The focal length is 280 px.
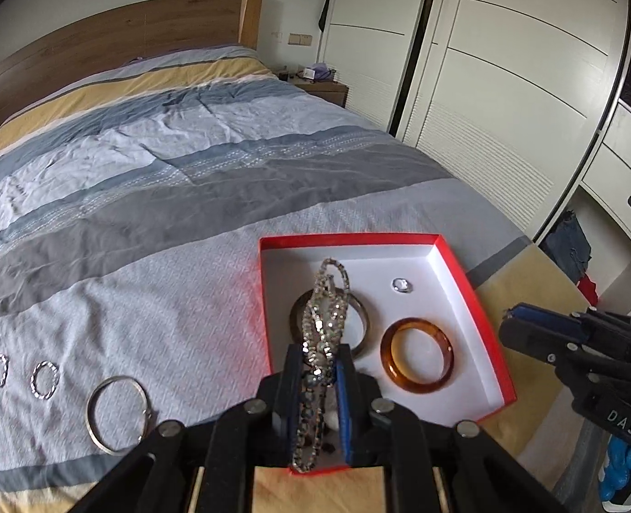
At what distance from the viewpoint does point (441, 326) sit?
0.266 meters

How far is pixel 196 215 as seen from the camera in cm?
32.9

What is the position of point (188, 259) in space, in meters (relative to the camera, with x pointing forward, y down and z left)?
(0.278, 0.001, 0.135)

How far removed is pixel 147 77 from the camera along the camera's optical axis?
874 millimetres

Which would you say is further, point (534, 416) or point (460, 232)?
point (460, 232)

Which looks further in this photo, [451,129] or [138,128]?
[451,129]

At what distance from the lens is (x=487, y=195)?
1046 millimetres

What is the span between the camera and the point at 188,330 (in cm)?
22.4

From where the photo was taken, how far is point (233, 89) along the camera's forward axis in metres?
0.867

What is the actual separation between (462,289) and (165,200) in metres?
0.390

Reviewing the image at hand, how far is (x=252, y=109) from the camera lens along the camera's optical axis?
68.9cm

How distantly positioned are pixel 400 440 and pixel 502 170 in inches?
48.47

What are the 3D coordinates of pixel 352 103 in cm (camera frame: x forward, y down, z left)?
(157.4, -96.8, -22.7)

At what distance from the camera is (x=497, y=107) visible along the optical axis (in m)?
0.854

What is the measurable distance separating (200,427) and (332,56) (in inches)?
80.89

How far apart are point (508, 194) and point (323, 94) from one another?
1177 millimetres

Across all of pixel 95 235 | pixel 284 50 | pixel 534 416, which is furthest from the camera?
pixel 284 50

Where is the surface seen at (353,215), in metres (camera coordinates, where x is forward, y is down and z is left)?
(0.362, -0.054, -0.050)

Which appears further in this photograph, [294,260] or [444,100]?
[444,100]

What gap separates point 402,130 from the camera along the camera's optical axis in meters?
1.356

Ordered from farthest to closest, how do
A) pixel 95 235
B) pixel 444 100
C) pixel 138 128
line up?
pixel 444 100, pixel 138 128, pixel 95 235

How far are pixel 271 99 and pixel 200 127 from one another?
307 mm

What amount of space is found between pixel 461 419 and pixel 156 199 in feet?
1.484
